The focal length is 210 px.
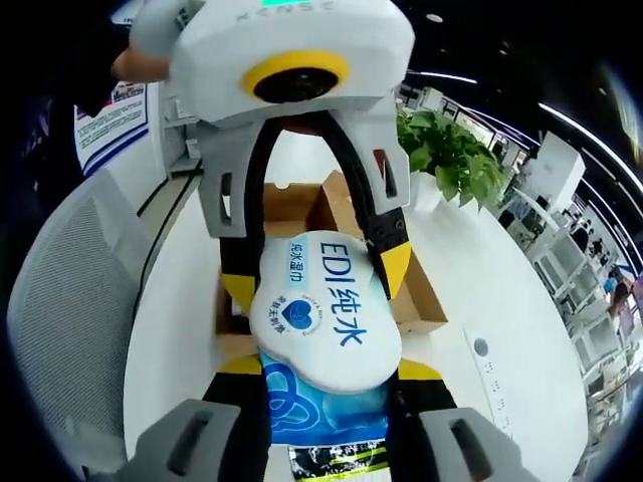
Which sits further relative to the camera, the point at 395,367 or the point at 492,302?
the point at 492,302

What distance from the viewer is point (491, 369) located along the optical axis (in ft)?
0.894

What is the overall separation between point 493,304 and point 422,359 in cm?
27.4

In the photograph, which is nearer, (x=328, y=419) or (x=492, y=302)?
(x=328, y=419)

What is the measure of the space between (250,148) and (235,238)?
0.156ft

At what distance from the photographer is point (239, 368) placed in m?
0.080

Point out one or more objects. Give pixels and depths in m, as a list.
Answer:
- brown shoe box (417, 301): 0.333 m

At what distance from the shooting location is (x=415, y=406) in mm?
60

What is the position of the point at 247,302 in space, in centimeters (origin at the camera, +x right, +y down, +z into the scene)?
(-5.0, 2.6, 11.9)

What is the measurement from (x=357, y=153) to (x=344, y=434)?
0.134 meters

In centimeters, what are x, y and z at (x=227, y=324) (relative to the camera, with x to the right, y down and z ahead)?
(-11.0, 6.9, 19.9)

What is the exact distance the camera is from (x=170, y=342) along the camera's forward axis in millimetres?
217

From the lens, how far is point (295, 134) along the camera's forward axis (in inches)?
37.71

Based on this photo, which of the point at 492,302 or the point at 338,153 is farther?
the point at 492,302

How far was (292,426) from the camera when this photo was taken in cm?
7.3

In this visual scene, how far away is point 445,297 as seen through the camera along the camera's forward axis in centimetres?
37.4

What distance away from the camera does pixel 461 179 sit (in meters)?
0.453

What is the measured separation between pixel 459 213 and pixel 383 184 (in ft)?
2.451
